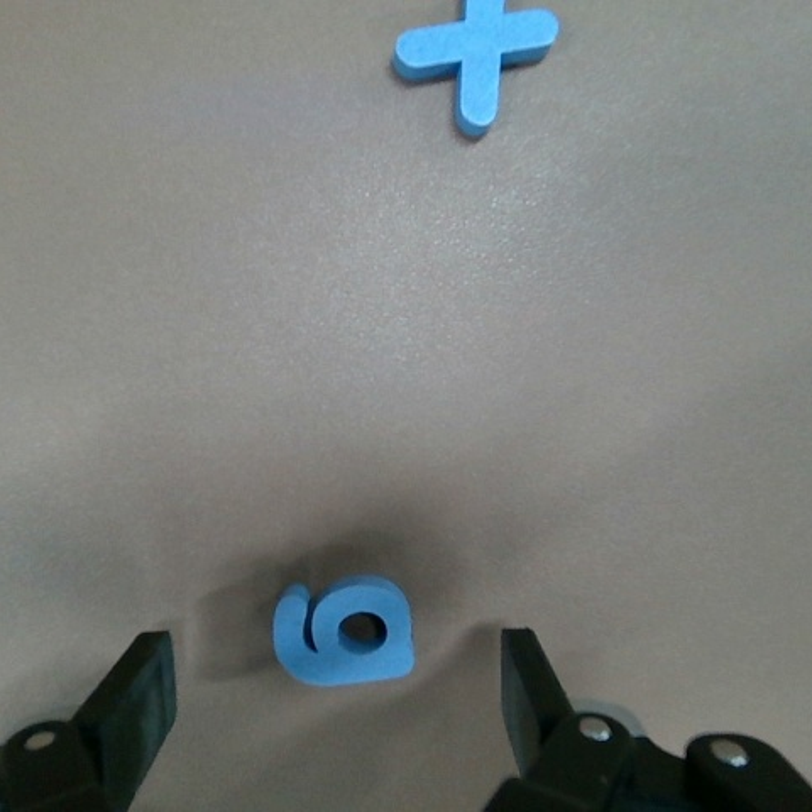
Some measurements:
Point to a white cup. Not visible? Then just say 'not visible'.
not visible

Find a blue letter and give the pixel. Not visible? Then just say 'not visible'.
(x=345, y=635)

